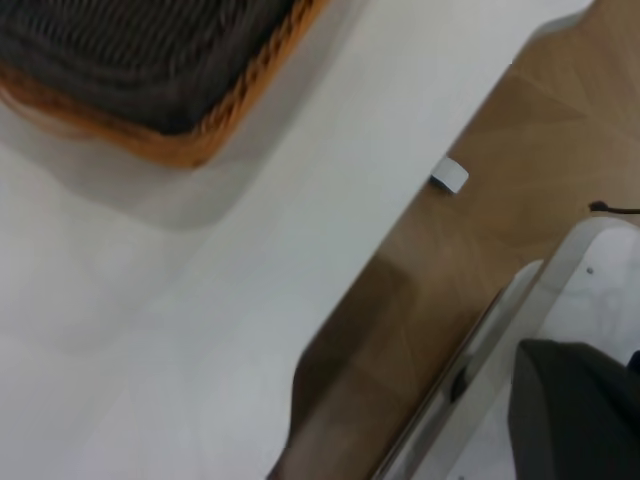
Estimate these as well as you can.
I need to know which is nearer the camera, the brown wooden floor seen at x=520, y=150 or point x=104, y=377.
[A] the brown wooden floor seen at x=520, y=150
[B] point x=104, y=377
B
From the camera's viewpoint, is point x=437, y=64 closer in than the small white block seen at x=450, y=174?
[A] No
[B] Yes
B
Distance of point x=543, y=220 from the lens?
[A] 197.5 cm
[B] 140.3 cm
B
How far is the small white block seen at x=450, y=174 to the brown wooden floor seen at x=520, y=150?
[A] 9.5 cm
[B] 18.6 cm
B
